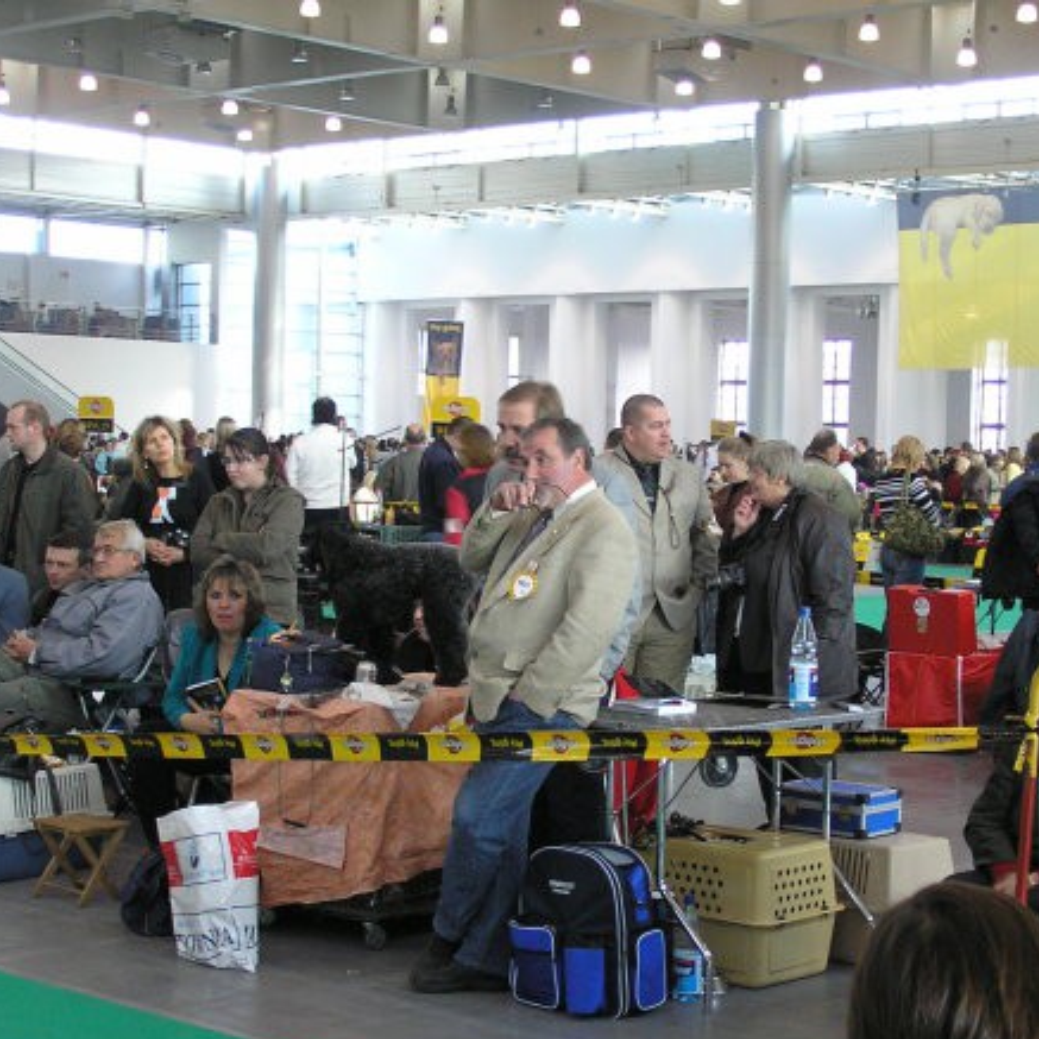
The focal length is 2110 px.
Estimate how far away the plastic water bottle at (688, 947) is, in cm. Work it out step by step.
Edge pixels: (685, 897), (691, 1003)
Real size ≈ 30.5 cm
Apparent size = √((691 - 685)² + (1003 - 897)²) = 106 px
Depth = focal length × real size / apparent size = 2110 × 30.5 / 106 = 607.1 cm
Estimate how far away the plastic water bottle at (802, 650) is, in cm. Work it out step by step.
Edge pixels: (805, 606), (802, 707)
Real size ≈ 32.5 cm
Apparent size = √((805 - 802)² + (707 - 606)²) = 101 px
Depth = focal length × real size / apparent size = 2110 × 32.5 / 101 = 679.0 cm
